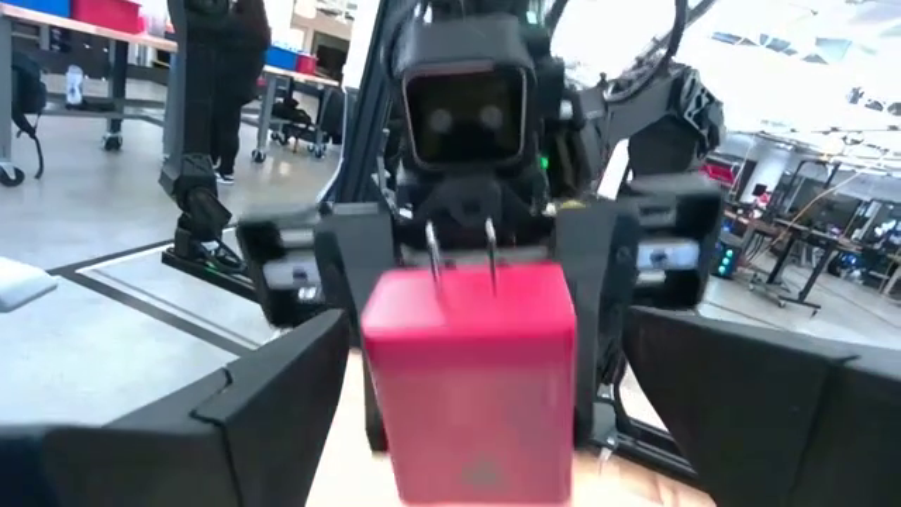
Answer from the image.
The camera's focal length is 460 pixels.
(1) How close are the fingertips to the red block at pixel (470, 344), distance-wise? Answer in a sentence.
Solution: From the end effector fingertips to the red block at pixel (470, 344) it is 17 mm.
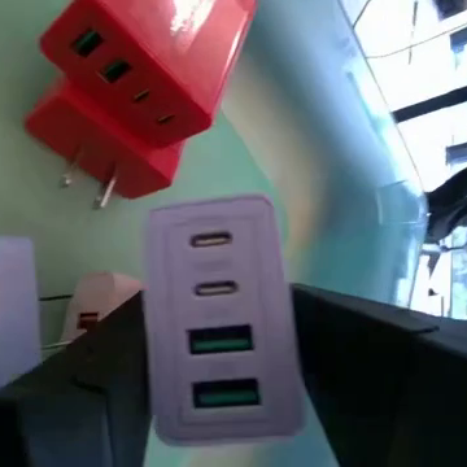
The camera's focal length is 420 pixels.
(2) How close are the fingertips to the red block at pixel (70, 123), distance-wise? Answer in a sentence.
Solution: From the end effector fingertips to the red block at pixel (70, 123) it is 69 mm.
